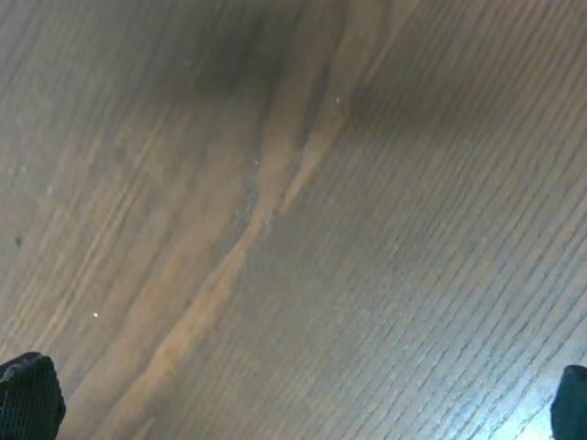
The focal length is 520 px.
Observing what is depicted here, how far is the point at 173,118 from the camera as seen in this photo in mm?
290

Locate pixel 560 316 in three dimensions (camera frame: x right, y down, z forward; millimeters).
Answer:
(120, 43, 230)

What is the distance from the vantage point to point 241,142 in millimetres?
277

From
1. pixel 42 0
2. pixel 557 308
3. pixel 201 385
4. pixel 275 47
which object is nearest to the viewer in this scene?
pixel 557 308

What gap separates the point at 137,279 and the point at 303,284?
100 mm

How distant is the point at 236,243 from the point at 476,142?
132 mm

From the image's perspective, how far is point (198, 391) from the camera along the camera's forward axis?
29.0 cm

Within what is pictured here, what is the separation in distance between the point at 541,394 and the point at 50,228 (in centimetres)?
28.7

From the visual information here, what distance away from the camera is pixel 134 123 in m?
0.298

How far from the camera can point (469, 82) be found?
0.784ft

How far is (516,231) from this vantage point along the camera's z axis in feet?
0.771

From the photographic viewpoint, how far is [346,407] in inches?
10.35

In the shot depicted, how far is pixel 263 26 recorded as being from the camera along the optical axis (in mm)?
271

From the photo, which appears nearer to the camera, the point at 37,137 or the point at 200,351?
the point at 200,351

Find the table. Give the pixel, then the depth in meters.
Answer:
(271, 169), 0.272 meters

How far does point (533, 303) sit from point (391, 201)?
0.080 m

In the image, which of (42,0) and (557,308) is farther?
(42,0)

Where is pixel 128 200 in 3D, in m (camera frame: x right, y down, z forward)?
(-0.096, -0.012, 0.301)
